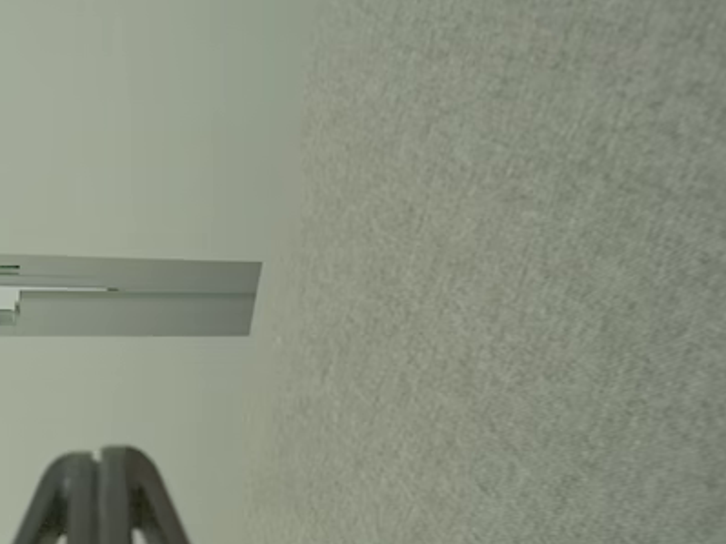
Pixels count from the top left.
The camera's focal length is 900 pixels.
nearer item, the point at (634, 70) vs the point at (506, 70): The point at (634, 70).
deeper of the point at (99, 424) and the point at (621, 26): The point at (99, 424).
depth to the point at (473, 332): 245 mm.
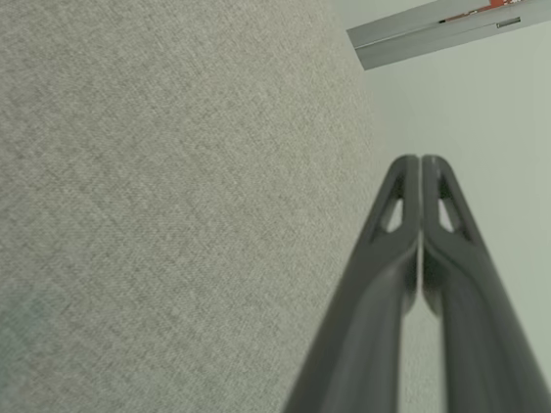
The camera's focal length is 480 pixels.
nearer item, the point at (207, 341) vs the point at (514, 74): The point at (207, 341).
deeper of the point at (321, 294) and the point at (541, 23): The point at (541, 23).
depth to the point at (114, 181): 186 mm.
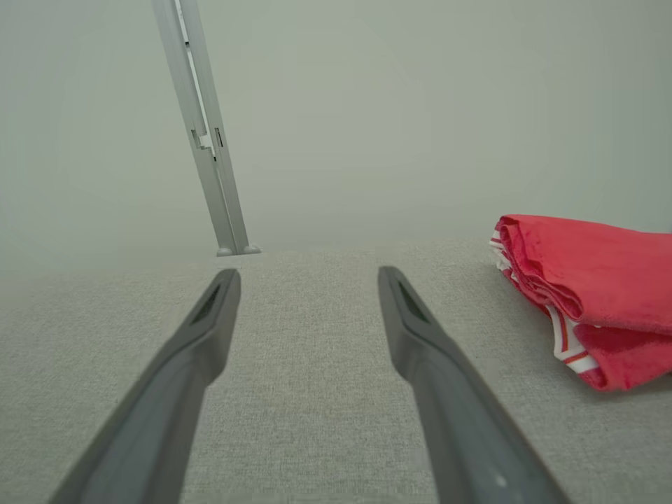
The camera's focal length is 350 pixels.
nearer item, the point at (32, 376) vs the point at (59, 334): The point at (32, 376).
deeper of the point at (292, 33) and the point at (403, 152): The point at (403, 152).
depth to the point at (481, 348): 280 mm.
